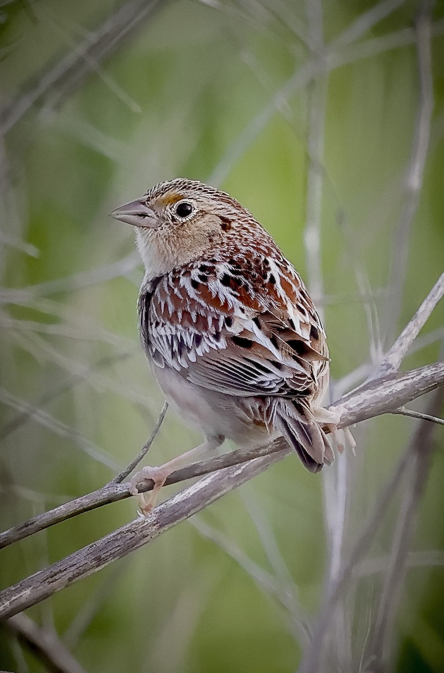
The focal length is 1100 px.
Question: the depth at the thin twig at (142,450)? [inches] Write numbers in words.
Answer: fourteen inches

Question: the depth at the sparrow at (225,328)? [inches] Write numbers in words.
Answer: fourteen inches

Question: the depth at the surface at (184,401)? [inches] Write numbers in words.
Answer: fourteen inches

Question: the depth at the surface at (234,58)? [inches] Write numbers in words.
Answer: fifteen inches

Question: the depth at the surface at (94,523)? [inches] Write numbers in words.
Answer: fourteen inches

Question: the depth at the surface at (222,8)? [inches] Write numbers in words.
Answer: fifteen inches

